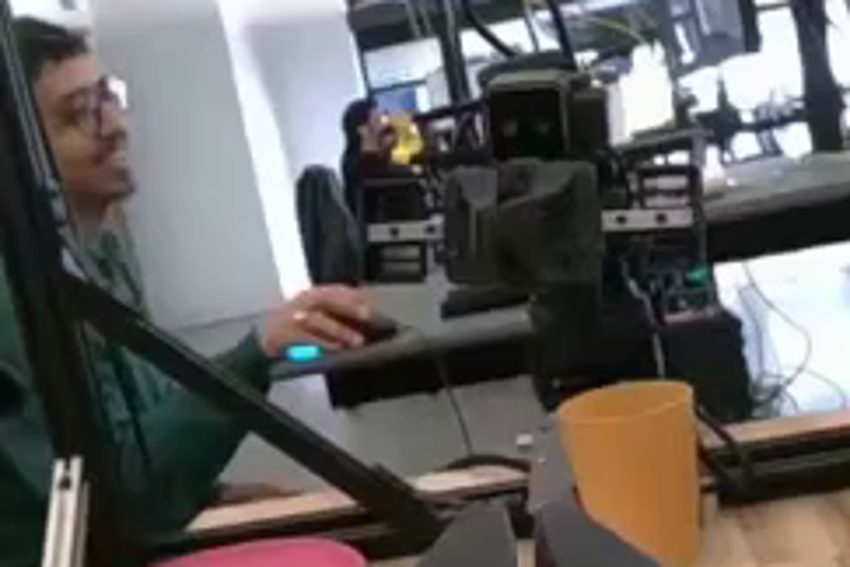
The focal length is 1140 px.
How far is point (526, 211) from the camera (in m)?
0.56
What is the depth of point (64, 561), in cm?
74.4
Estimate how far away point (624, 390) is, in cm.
71.3
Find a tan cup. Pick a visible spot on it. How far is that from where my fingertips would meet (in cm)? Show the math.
Where the fingertips would meet: at (538, 548), depth ~ 10.9 cm
Tan cup: at (627, 474), depth ~ 65.4 cm
Forward = object depth - fingertip depth = 65.4 - 10.9 = 54.5 cm
Right of the fingertips ~ 10.5 cm
Down from the fingertips ~ 5.0 cm
Total distance = sqrt(forward**2 + right**2 + down**2) = sqrt(54.5**2 + 10.5**2 + 5.0**2) = 55.7 cm
